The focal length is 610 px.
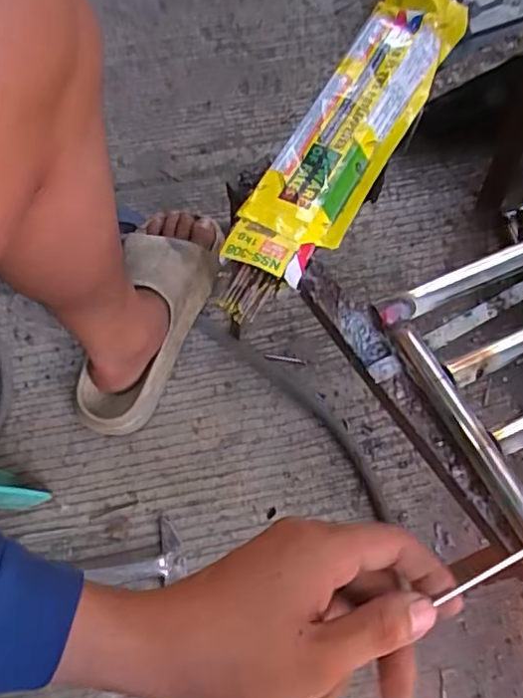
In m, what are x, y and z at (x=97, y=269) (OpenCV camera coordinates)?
(-0.118, -0.057, 0.440)

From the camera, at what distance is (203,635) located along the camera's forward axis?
0.251 m

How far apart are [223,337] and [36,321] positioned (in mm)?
250

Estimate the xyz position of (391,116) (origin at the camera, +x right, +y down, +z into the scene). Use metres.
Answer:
(0.109, -0.195, 0.510)

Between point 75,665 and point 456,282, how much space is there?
0.343m

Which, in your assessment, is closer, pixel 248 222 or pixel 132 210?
pixel 248 222

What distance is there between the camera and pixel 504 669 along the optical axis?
61.0 centimetres

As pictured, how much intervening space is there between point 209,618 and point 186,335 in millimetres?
529

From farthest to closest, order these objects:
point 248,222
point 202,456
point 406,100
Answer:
point 202,456
point 406,100
point 248,222

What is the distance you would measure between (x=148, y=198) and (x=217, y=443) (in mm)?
381

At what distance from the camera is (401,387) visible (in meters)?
0.430

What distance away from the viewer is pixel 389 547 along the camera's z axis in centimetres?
29.3

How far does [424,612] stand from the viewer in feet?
0.959

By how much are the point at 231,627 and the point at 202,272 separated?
530 mm

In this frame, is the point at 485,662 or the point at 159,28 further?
the point at 159,28

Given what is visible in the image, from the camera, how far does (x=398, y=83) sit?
20.47 inches

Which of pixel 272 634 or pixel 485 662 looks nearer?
pixel 272 634

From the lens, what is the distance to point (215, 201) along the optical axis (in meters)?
0.853

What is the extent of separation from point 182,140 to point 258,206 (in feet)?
1.693

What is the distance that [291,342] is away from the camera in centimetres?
76.5

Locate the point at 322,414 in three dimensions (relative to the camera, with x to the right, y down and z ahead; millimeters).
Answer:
(72, 78, 726)

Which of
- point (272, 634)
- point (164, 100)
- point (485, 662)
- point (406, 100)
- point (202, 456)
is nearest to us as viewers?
point (272, 634)

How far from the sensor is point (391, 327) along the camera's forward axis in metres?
0.431
